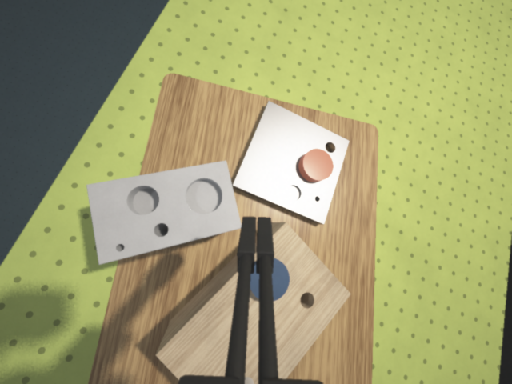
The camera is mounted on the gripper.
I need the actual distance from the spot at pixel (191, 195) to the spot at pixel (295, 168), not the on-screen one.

14.7 centimetres

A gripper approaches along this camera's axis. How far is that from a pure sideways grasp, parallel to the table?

75 deg

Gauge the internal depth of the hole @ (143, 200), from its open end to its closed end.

1.4 centimetres

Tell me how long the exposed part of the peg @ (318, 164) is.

1.4 centimetres

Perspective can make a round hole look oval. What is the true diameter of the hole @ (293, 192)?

2.2 centimetres

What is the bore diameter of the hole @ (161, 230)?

1.2 centimetres

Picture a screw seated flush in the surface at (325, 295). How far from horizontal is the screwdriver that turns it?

90 deg

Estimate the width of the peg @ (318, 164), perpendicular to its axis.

4.4 centimetres

